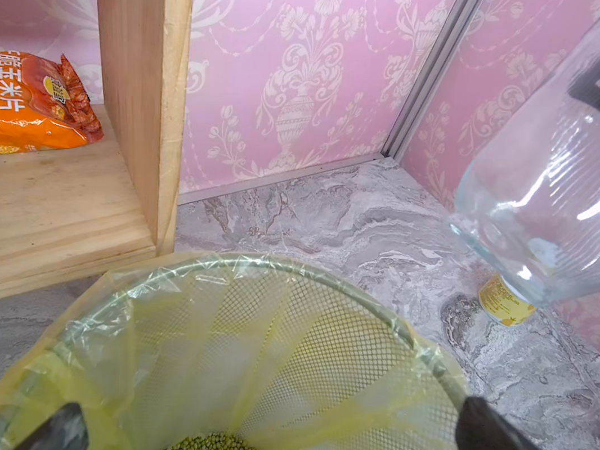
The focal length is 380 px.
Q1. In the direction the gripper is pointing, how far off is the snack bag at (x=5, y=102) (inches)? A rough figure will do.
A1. 10 inches

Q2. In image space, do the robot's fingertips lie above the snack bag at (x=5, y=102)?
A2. no

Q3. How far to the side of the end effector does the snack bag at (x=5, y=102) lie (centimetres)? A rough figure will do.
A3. left 21 centimetres

